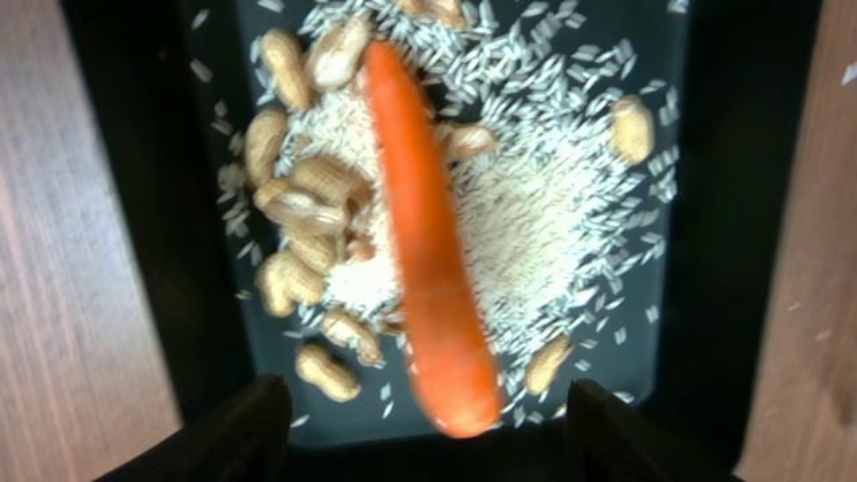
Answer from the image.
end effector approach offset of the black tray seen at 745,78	7.1 cm.
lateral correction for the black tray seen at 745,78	Right.
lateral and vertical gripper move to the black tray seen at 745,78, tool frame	Right: 9.8 cm and up: 5.9 cm.
